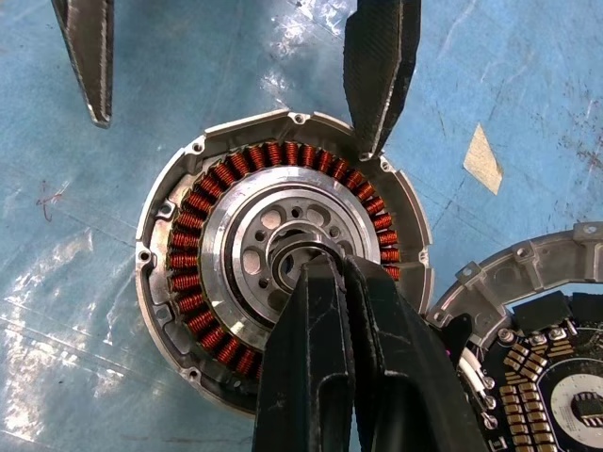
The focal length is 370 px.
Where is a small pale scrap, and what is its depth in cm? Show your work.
Location: (480, 162)
Edge pixels: (471, 143), (496, 194)
Span in pixels = √((496 − 471)² + (194 − 143)²) = 57 px
Physical span ≈ 2.8 cm
Depth = focal length × physical span / span in pixels = 370 × 2.8 / 57 = 18.2 cm
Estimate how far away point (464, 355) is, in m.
0.103
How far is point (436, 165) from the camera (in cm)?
17.4
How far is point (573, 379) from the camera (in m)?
0.087
